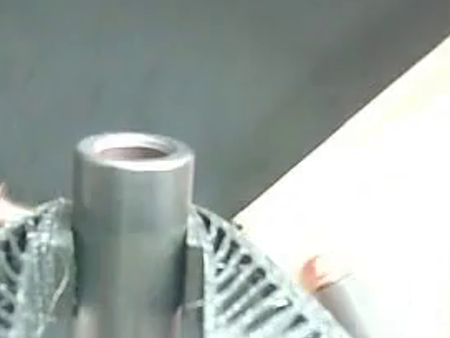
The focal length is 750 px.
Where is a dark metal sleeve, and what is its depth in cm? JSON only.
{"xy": [131, 289], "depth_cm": 12.2}
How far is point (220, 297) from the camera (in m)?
0.107
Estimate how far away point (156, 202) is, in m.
0.118
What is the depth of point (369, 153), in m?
0.311
